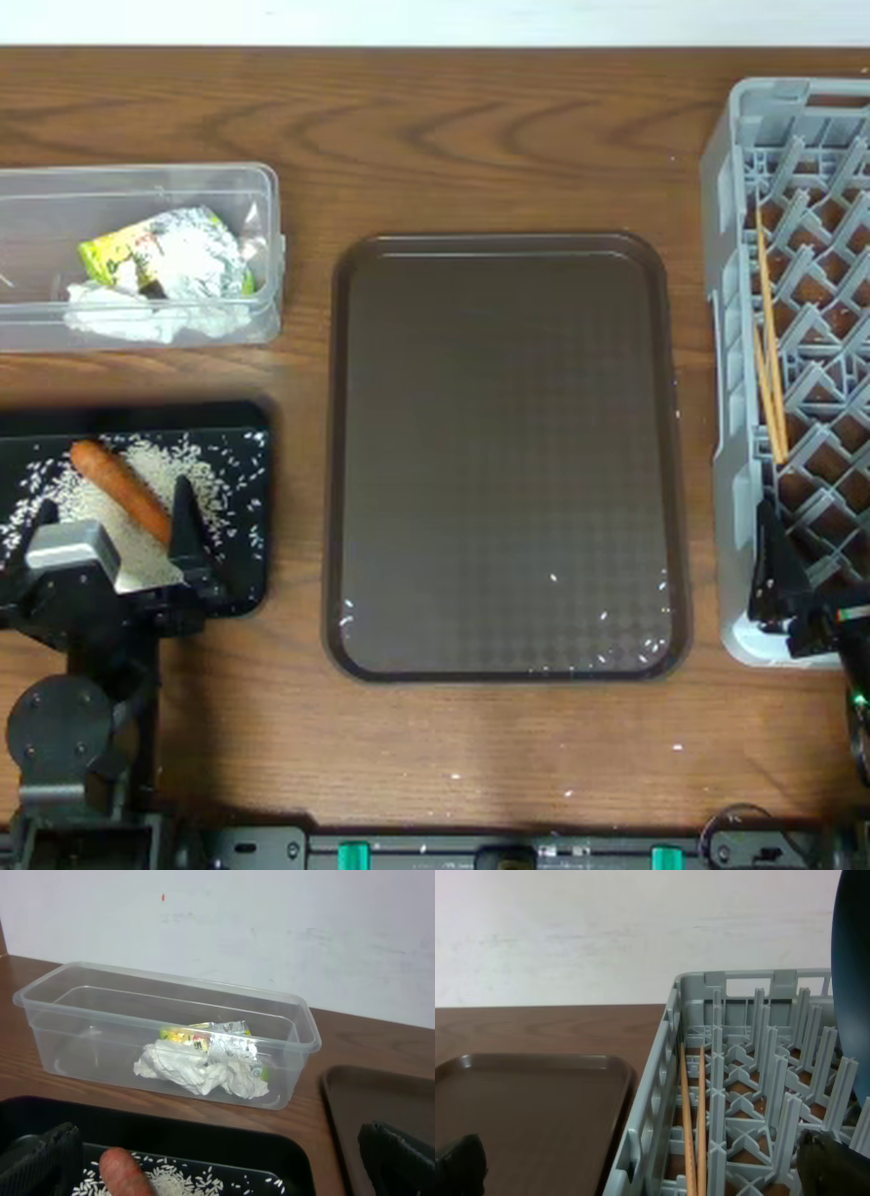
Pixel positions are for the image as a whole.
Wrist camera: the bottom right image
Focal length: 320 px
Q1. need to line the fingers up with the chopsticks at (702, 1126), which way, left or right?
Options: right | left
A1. right

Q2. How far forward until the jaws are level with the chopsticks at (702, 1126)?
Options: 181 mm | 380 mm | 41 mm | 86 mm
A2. 181 mm

